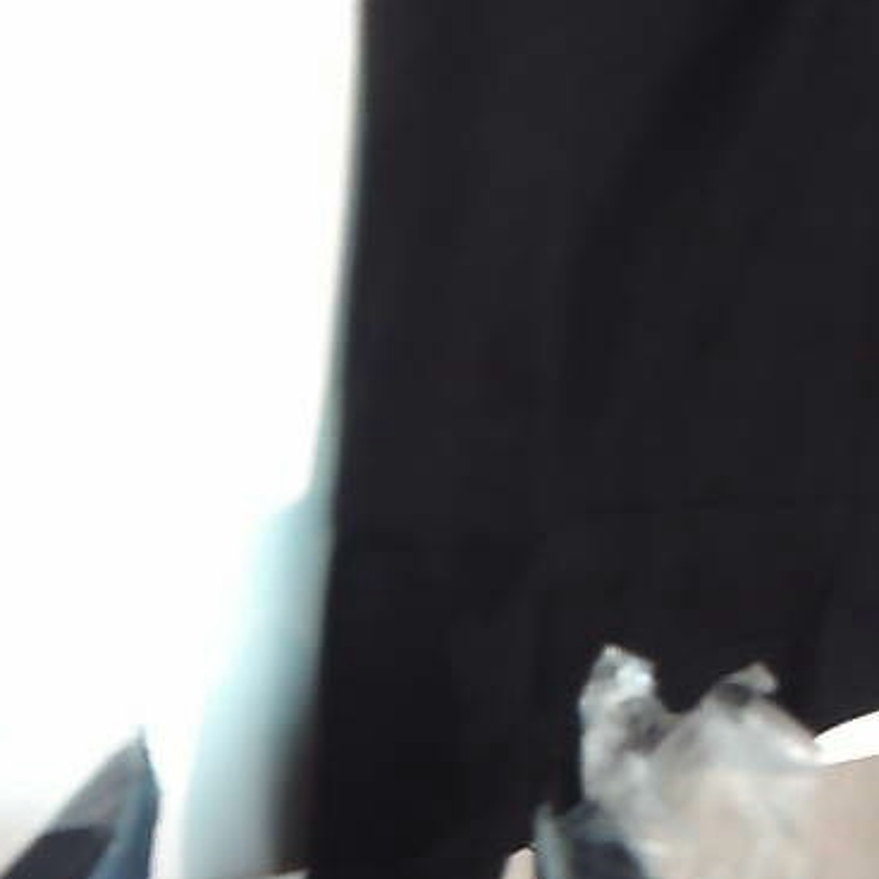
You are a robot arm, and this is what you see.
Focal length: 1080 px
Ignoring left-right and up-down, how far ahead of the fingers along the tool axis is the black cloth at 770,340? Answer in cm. Approx. 11.3 cm.
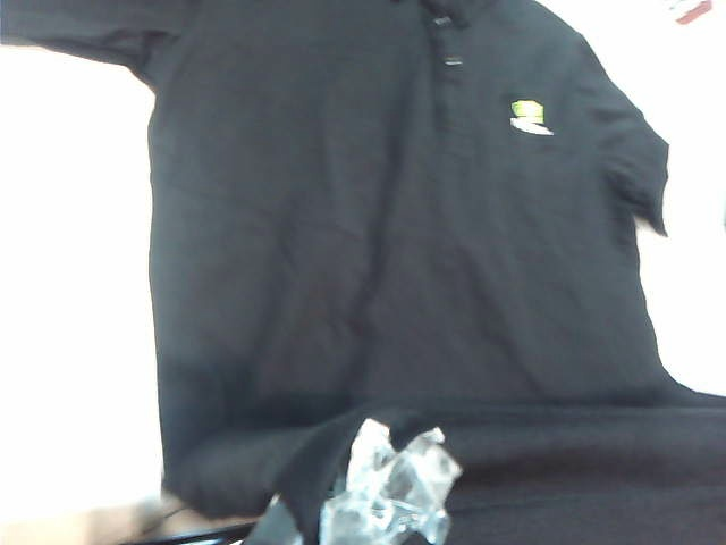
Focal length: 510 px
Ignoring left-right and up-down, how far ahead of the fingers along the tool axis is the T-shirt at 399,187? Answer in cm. Approx. 28.7 cm.
